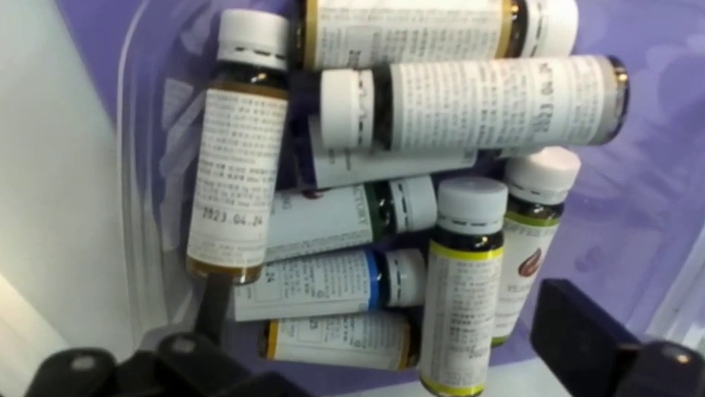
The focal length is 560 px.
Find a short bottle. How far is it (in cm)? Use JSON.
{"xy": [505, 103], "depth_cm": 14.1}
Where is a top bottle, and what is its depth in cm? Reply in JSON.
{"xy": [373, 23], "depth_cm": 14.7}
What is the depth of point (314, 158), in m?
0.163
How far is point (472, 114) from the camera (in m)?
0.142
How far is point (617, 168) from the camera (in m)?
0.200
